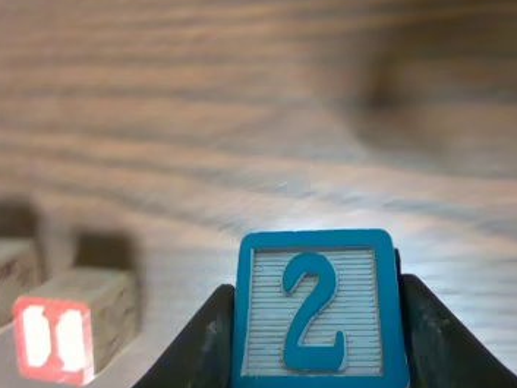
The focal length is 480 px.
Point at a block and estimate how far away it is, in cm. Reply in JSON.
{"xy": [78, 316], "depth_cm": 16.5}
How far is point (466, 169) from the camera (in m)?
0.158
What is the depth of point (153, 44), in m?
0.178
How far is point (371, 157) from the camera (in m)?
0.165
